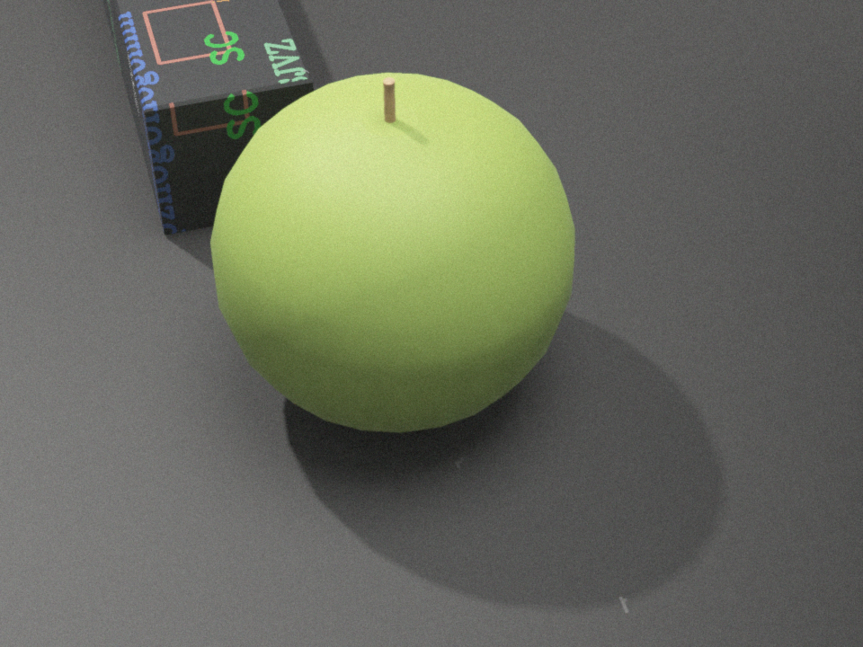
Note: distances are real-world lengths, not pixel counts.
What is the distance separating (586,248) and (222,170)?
0.099 m

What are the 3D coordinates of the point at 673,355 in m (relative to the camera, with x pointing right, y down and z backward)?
(0.061, 0.008, -0.399)

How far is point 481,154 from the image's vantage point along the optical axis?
34.0 cm

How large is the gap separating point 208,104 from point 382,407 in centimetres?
10.5

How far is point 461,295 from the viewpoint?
0.332 meters

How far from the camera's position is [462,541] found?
0.358m

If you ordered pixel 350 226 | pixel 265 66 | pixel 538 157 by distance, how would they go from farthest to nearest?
pixel 265 66 → pixel 538 157 → pixel 350 226

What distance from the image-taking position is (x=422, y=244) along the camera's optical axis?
1.078 ft

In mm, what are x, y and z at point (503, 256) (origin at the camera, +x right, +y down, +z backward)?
(15, -14, -335)

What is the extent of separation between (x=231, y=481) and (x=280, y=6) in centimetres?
13.8

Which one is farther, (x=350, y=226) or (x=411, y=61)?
(x=411, y=61)

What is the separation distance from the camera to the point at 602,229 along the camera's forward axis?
1.419 ft

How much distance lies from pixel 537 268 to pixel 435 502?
2.45 inches

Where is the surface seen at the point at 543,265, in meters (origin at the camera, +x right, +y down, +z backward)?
(0.024, -0.013, -0.344)

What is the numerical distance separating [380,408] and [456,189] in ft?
0.168

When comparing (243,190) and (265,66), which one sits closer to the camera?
(243,190)

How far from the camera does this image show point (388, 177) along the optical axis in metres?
0.332

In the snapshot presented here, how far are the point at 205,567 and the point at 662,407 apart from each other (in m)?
0.116

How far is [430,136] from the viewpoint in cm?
33.9

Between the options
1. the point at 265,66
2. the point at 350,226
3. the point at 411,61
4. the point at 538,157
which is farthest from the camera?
the point at 411,61

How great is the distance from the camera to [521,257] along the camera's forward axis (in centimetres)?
33.8

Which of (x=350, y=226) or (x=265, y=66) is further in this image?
(x=265, y=66)

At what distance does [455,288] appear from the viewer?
1.086 feet
